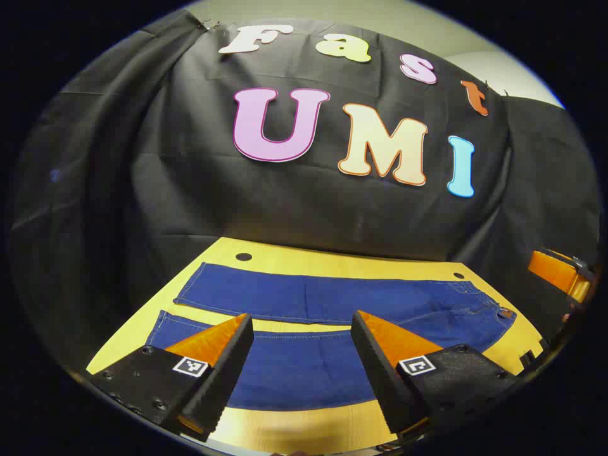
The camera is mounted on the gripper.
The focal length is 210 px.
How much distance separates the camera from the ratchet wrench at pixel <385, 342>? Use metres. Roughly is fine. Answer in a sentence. This image doesn't seem to have a ratchet wrench in it.
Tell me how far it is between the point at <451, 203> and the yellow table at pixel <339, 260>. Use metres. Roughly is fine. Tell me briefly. Around 0.52 meters.
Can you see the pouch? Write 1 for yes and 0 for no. 0
